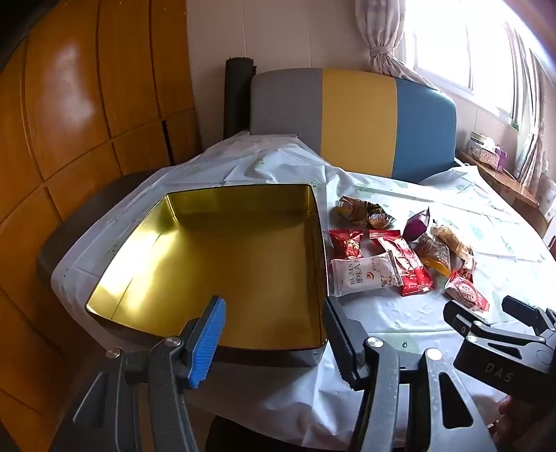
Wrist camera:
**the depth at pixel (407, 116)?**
74.8 centimeters.

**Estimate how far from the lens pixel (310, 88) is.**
83.5 centimeters.

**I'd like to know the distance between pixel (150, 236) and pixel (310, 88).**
98.5 centimeters.

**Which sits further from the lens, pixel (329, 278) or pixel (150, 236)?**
Pixel (150, 236).

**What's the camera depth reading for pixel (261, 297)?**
24.5 centimeters.

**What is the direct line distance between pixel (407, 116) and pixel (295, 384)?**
113.4 centimeters.

